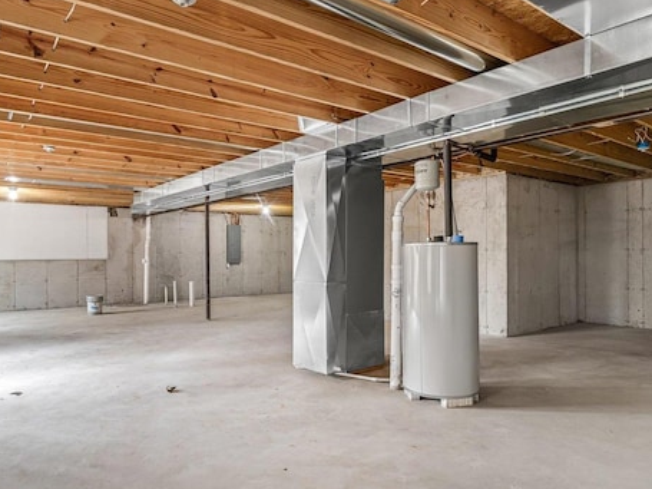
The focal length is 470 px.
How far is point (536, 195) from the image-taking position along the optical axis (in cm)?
710

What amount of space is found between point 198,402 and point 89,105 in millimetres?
2425

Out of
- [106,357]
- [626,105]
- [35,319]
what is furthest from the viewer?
[35,319]

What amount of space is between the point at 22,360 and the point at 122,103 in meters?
3.05

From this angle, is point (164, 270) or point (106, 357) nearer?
point (106, 357)

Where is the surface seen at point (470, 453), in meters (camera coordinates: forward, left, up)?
(2.66, -0.80, -1.17)

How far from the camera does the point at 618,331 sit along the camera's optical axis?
6.75 m

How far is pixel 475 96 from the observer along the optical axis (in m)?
3.15

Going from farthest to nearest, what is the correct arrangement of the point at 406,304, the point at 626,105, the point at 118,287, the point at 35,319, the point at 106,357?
1. the point at 118,287
2. the point at 35,319
3. the point at 106,357
4. the point at 406,304
5. the point at 626,105

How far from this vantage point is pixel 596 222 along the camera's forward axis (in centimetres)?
754

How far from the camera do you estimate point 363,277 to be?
4494mm

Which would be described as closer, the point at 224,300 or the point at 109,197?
the point at 109,197

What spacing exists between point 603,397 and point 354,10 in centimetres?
339

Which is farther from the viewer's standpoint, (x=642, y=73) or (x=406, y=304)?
(x=406, y=304)

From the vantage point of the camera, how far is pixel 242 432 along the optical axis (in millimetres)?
2893

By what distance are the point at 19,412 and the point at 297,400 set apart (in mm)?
1997

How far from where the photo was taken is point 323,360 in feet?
14.1

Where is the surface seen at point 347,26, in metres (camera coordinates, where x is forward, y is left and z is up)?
(2.55, -0.11, 1.16)

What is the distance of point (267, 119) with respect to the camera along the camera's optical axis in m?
4.01

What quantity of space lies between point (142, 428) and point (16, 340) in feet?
13.5

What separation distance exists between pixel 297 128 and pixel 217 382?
7.72 ft

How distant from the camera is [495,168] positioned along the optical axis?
6.34m

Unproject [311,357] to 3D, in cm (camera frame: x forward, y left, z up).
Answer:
(440, 14, -107)
